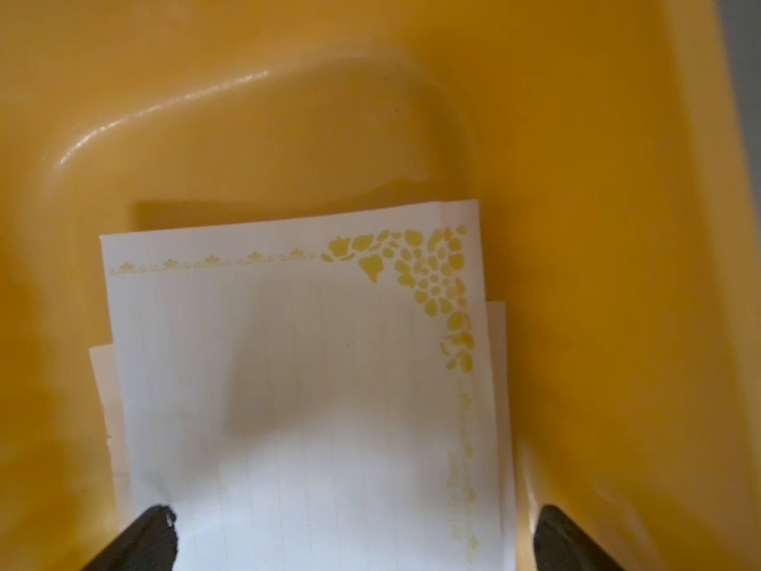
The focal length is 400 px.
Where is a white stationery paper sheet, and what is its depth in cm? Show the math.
Position in the image: (301, 343)
Edges: (128, 457), (495, 425)
Size in pixels = sqrt((495 - 128)^2 + (457 - 425)^2) = 368 px
True size ≈ 10.7 cm
Distance = focal length * true size / size in pixels = 400 * 10.7 / 368 = 11.6 cm
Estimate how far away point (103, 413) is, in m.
0.130
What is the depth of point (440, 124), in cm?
11.1
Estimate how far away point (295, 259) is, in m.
0.111
